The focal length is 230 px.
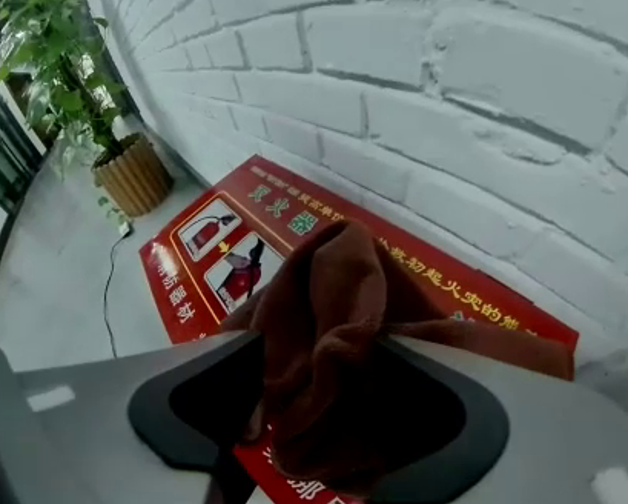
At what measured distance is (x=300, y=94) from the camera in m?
0.222

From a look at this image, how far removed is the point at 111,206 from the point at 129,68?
33.48 inches

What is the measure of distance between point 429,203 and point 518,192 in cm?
8.2

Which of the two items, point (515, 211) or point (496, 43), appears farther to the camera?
point (515, 211)

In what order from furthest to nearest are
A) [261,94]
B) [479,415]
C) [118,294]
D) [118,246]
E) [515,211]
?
[118,246]
[118,294]
[261,94]
[515,211]
[479,415]

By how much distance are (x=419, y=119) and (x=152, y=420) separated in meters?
0.212

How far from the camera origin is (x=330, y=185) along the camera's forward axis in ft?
1.010

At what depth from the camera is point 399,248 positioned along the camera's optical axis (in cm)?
15.9

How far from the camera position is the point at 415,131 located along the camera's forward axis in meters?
0.160

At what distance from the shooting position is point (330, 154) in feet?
0.854

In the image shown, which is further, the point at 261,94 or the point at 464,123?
the point at 261,94

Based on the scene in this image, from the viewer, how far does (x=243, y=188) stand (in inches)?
9.47

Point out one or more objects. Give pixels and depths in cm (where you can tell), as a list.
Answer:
- red box [200, 265]: 19.8 cm
- dark red cloth [330, 292]

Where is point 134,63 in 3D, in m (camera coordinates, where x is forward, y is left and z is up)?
(0.746, 0.888, 0.882)

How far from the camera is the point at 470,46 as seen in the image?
3.46 inches

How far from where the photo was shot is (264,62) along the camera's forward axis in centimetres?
22.0

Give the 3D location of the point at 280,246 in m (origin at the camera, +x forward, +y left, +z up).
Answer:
(0.186, 0.027, 0.004)

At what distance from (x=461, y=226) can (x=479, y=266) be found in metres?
0.052
